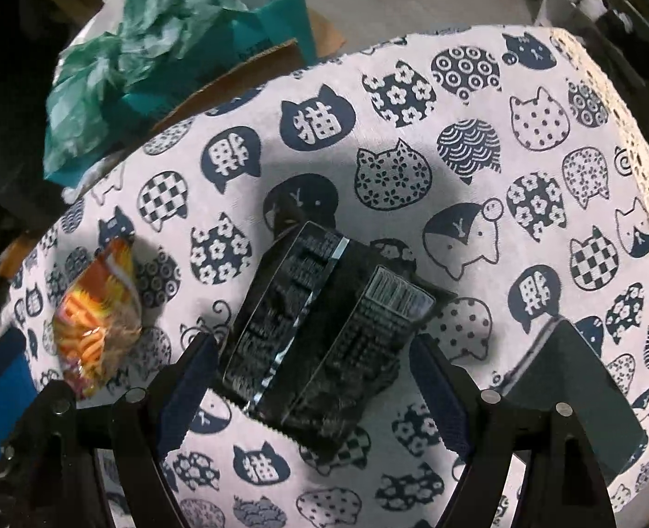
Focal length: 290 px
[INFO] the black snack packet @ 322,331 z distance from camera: 11.0 centimetres
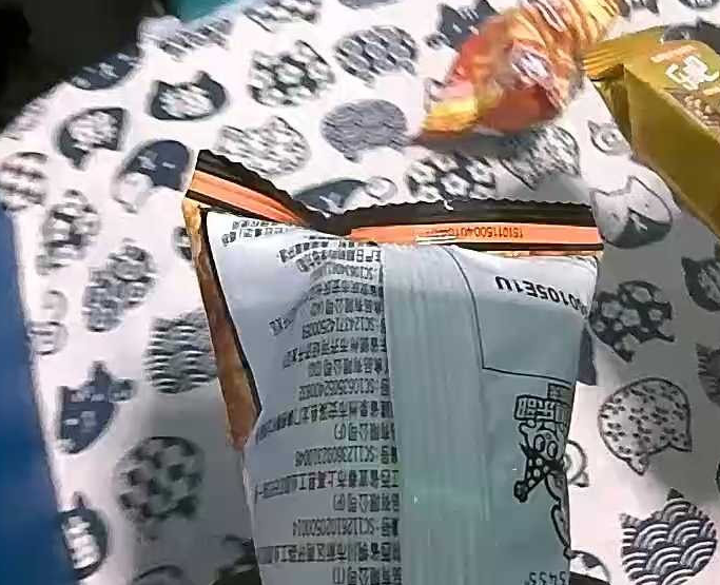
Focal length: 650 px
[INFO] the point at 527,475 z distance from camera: 7.9 centimetres
